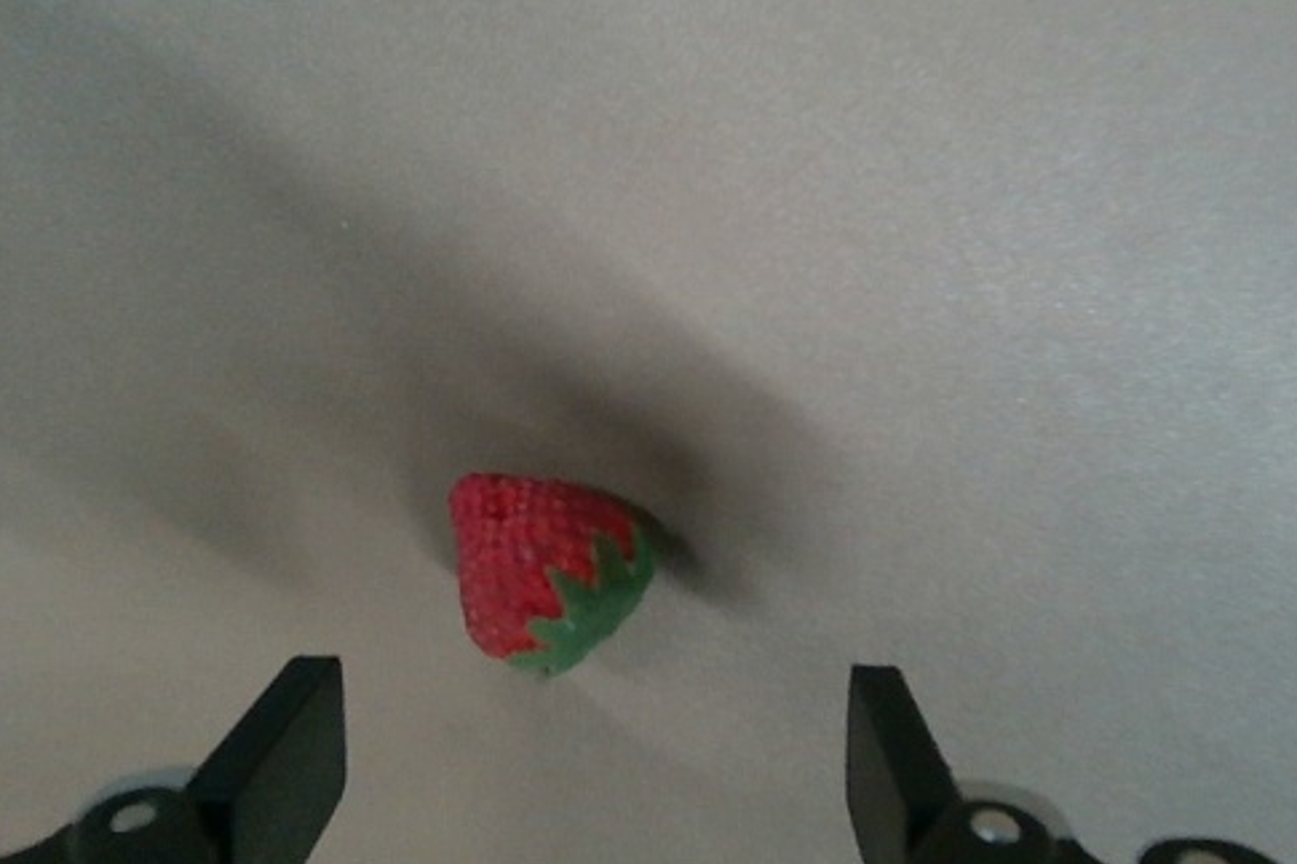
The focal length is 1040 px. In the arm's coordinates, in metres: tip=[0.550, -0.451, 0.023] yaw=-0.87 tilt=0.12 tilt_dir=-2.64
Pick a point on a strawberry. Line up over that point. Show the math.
Strawberry: at (554, 555)
Spot straight below the gripper: (608, 654)
Offset right in the picture: about -0.005 m
Offset up in the picture: about 0.029 m
Picture right, in the arm's axes = (cos(yaw), sin(yaw)) = (cos(-0.87), sin(-0.87)) = (0.645, -0.764)
Picture up, in the arm's axes = (-sin(yaw), cos(yaw)) = (0.764, 0.645)
Move = offset right * picture right + offset up * picture up = -0.005 * (0.645, -0.764) + 0.029 * (0.764, 0.645) = (0.019, 0.023) m
New position = tip + move = (0.550, -0.451) + (0.019, 0.023) = (0.569, -0.428) m
Length of the move = sqrt(0.019^2 + 0.023^2) = 0.030 m
Lined up before moving (within 0.02 m)? 0.030 >= 0.02, so no
